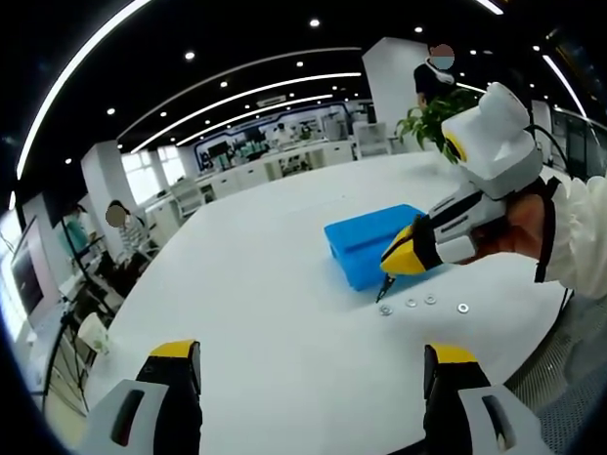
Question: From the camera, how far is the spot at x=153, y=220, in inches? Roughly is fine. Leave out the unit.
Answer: 105

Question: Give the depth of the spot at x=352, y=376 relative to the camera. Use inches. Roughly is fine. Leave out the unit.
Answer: 6

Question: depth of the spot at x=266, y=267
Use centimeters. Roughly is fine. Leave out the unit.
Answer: 37

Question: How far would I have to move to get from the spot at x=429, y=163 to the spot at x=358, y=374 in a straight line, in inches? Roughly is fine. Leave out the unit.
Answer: 37

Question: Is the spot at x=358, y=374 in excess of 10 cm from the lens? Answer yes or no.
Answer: Yes

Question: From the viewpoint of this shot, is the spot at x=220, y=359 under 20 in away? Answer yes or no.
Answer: Yes

